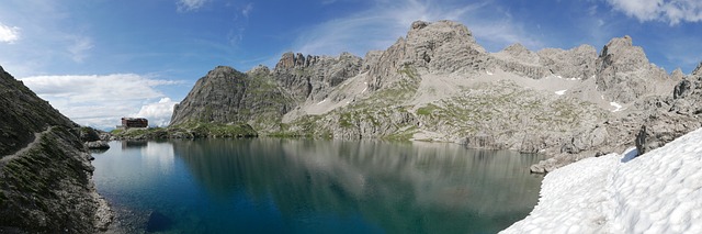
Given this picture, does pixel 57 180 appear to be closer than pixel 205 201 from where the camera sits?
Yes

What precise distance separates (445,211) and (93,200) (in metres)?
60.5

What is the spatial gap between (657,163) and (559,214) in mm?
8235

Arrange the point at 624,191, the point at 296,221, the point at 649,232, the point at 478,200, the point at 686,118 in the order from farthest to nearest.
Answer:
the point at 478,200, the point at 296,221, the point at 686,118, the point at 624,191, the point at 649,232

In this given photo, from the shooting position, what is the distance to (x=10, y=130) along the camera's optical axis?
6788 centimetres

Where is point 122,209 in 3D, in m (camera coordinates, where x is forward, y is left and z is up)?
(59.84, 38.99, -15.71)

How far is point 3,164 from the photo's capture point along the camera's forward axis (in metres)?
48.6

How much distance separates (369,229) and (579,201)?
95.0 ft

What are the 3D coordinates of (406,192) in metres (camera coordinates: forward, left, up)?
(79.31, -12.51, -17.10)

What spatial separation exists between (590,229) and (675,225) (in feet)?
26.9

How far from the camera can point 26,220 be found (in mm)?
37906

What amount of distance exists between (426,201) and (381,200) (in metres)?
8.98

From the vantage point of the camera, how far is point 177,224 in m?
52.9

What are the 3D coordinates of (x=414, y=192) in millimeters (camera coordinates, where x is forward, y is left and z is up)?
(79125, -14215, -17059)

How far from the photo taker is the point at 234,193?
3086 inches

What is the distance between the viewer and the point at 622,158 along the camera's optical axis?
1779 inches

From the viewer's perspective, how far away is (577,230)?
2489 centimetres

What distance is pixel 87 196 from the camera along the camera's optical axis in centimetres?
6131

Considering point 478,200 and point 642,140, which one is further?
point 478,200

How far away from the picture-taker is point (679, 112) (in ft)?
144

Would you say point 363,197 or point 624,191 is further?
point 363,197

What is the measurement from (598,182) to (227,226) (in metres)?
48.4

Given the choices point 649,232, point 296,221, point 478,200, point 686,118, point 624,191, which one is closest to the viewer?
point 649,232
